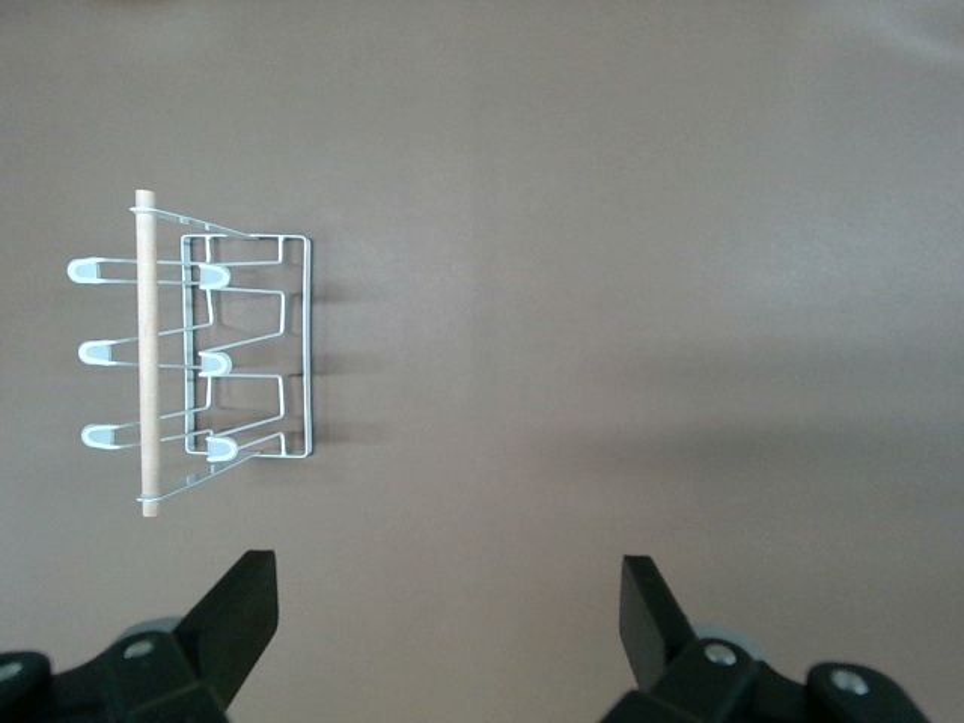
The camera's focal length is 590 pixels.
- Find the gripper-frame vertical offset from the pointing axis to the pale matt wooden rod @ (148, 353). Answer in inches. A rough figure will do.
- up: 2 in
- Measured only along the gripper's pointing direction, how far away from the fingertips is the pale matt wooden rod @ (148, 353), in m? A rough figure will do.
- 0.28 m
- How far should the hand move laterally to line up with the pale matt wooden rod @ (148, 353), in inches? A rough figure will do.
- left: 10 in
